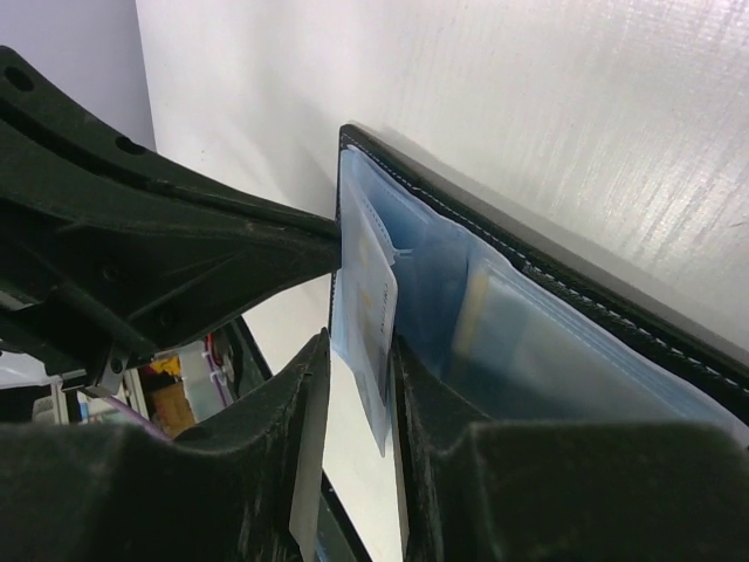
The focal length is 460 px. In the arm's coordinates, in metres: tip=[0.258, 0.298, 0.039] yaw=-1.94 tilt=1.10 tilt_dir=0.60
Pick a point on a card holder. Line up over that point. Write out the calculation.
Card holder: pixel (521, 354)
Spot straight below the gripper: (366, 342)
Error right in the image ≈ 0.053 m
Error up in the image ≈ 0.016 m (as if seen from straight overhead; perspective puts the point's pixel below the landing spot)
Image right, in the arm's axes = (cos(yaw), sin(yaw)) = (cos(-1.94), sin(-1.94)) = (-0.361, -0.933)
Image up, in the arm's axes = (-sin(yaw), cos(yaw)) = (0.933, -0.361)
Move = error right · image right + error up · image up = 0.053 · (-0.361, -0.933) + 0.016 · (0.933, -0.361) = (-0.004, -0.055) m
New position = tip + move = (0.258, 0.298) + (-0.004, -0.055) = (0.254, 0.243) m
Length of the move = √((-0.004)² + (-0.055)²) = 0.055 m
Already lined up (within 0.02 m)? 0.055 ≥ 0.02, so no
